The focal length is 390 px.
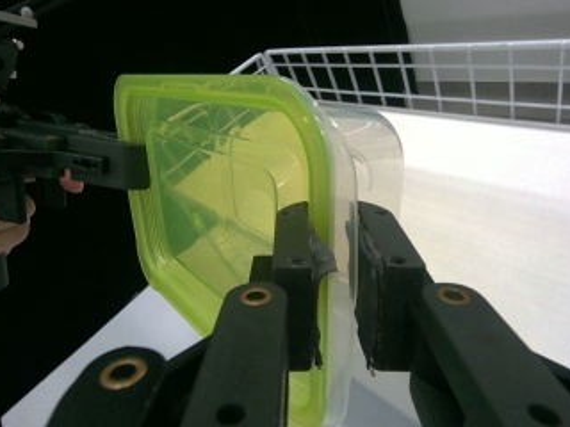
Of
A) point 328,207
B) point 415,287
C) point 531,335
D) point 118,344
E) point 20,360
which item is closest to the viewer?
point 415,287

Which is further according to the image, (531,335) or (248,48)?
(248,48)

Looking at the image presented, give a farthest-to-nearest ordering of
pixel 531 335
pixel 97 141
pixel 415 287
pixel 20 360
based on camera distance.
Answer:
pixel 20 360, pixel 531 335, pixel 97 141, pixel 415 287

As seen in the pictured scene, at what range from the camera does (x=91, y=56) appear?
3.343ft

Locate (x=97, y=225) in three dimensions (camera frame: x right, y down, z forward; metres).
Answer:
(-0.569, 0.035, 1.193)

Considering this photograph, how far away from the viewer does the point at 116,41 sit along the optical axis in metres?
1.042

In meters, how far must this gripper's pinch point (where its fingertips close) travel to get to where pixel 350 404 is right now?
0.298

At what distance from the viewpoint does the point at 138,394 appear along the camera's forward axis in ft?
0.168

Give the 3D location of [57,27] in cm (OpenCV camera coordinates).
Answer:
(-54.8, -45.1, 94.9)

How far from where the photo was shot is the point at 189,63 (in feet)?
3.909

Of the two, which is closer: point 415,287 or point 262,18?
point 415,287

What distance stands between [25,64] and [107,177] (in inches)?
38.41

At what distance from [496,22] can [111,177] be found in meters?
1.771

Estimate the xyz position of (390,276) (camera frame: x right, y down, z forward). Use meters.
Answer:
(0.020, 0.012, 0.072)

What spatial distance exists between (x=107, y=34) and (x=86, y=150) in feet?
3.321

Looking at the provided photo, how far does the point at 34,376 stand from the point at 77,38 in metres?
1.026

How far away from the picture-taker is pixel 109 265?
127.2 cm

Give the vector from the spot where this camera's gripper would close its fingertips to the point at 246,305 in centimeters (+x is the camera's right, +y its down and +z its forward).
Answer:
(-1.9, 0.9, -4.5)

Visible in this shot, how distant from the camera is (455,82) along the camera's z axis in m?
1.817

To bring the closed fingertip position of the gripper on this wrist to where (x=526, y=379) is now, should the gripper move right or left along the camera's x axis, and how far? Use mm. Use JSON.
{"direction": "right", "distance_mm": 18}

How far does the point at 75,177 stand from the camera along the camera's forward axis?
195 mm

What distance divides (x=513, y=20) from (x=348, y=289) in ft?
5.845

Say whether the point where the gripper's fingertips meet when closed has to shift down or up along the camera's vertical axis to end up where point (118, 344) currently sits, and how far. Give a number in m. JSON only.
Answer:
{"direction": "down", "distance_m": 0.171}

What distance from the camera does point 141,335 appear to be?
527 mm

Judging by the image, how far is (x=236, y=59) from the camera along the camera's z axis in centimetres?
128.3

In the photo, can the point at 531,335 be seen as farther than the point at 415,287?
Yes

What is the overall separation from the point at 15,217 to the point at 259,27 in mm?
1263
